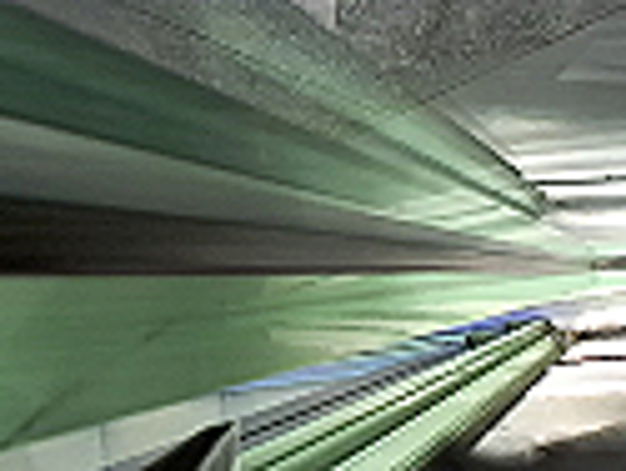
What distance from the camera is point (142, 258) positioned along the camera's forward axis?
163mm

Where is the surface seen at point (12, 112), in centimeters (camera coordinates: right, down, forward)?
(-10.1, -4.2, 15.4)

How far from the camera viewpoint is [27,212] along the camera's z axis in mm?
141

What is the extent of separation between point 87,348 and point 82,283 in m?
0.02

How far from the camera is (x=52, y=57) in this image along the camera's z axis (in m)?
0.17

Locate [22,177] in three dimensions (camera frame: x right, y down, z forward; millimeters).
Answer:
(-93, -19, 146)

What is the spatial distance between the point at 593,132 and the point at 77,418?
3.242 feet

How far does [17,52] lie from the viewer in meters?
0.16

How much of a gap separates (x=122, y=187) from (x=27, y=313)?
0.190 feet

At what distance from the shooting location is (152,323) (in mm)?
166

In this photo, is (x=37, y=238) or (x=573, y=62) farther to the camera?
(x=573, y=62)

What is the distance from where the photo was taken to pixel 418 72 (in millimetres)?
1041

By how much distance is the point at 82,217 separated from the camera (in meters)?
0.15

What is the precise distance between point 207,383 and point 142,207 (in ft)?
0.25

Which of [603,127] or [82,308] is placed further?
[603,127]

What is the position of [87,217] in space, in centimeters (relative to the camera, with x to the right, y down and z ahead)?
(-7.6, -0.6, 15.4)

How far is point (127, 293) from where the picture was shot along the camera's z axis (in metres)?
0.16

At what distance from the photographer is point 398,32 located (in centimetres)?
102.5

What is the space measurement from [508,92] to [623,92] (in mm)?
203

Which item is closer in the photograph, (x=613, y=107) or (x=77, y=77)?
(x=77, y=77)

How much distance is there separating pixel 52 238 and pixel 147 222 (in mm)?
35
